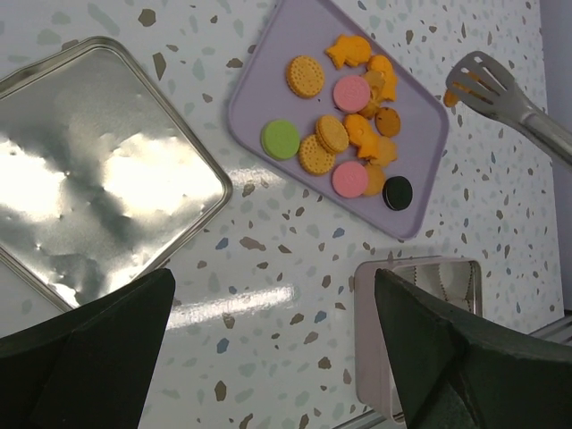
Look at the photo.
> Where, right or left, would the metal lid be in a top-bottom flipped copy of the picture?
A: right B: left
B: left
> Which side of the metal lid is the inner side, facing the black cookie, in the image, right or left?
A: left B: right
B: right
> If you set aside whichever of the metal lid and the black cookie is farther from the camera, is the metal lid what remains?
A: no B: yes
B: yes
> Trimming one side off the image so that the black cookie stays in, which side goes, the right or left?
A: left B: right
A: left
